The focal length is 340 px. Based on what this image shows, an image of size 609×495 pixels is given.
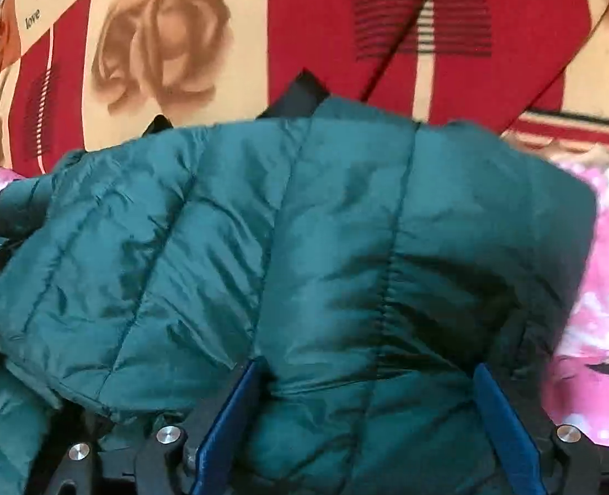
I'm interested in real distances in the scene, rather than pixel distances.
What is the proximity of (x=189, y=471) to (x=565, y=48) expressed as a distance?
31.5 cm

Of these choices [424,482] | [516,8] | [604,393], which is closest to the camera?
[424,482]

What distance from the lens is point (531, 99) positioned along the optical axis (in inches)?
7.53

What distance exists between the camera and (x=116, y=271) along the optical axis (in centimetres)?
14.0

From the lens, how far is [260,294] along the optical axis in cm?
12.7

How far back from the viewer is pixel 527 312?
0.331ft

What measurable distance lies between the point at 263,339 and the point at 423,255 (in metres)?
0.063

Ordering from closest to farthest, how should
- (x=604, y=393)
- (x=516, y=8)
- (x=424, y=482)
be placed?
(x=424, y=482) < (x=604, y=393) < (x=516, y=8)

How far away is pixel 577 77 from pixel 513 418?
25.3 cm

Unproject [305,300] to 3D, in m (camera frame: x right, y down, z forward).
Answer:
(0.000, 0.018, 0.115)

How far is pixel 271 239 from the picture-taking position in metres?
0.134

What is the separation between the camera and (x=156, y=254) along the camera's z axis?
0.143 metres

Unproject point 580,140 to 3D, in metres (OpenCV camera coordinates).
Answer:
(0.200, -0.088, 0.185)

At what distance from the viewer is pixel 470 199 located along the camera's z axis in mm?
118

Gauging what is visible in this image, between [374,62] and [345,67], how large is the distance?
2.2 cm

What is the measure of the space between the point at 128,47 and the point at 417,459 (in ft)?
1.348

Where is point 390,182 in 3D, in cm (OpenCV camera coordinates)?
(3.3, -2.6, 12.9)

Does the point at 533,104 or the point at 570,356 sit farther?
the point at 533,104

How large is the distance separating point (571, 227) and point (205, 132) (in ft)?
0.615

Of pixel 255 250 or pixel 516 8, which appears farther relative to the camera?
pixel 516 8

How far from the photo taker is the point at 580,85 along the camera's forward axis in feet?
0.566

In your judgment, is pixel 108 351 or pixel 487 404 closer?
pixel 487 404

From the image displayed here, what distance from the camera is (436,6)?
0.194m
